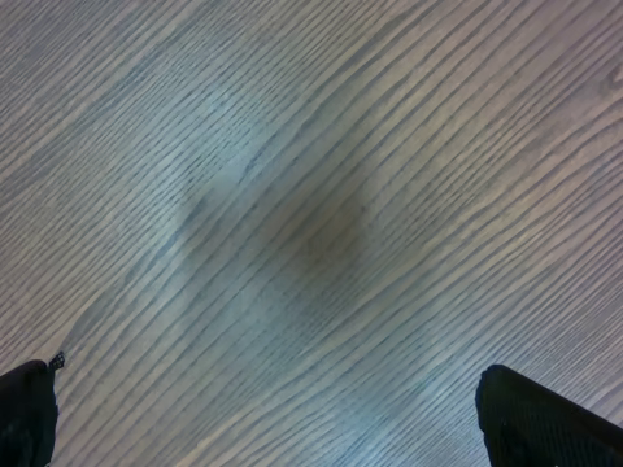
**how far is it the surface at (271,411) to the surface at (444,140)
I need it in inches.**
8.3

**What's the camera's distance to the surface at (578,101), in inches?**
11.0

**Is the surface at (444,140) at less than 5.7 inches from the camera?**
No

**farther from camera: the surface at (20,38) than the surface at (501,406)?**
Yes

**What distance is the surface at (349,117) from the camera at, in inches?**
10.4

